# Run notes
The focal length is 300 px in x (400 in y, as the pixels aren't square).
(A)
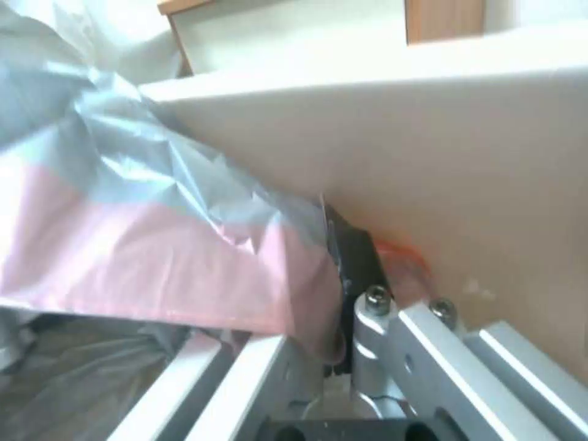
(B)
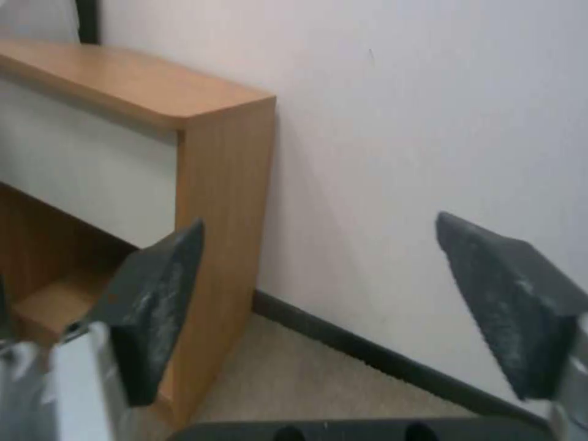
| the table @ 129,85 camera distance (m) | 0.415 |
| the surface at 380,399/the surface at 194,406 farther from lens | surface at 380,399 |
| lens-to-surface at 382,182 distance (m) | 0.649 |
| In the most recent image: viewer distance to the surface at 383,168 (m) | 0.641 |
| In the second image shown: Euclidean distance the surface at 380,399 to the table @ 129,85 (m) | 0.710 |
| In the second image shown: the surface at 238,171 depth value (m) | 0.543 |
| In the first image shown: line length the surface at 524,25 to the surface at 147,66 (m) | 0.655 |
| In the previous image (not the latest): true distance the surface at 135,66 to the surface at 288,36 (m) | 0.312 |
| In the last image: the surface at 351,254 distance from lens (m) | 0.721 |
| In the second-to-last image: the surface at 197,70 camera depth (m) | 0.497 |
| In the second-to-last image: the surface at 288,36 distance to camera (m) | 0.363 |
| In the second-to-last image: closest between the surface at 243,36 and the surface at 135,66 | surface at 243,36 |
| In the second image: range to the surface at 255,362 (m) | 0.714 |
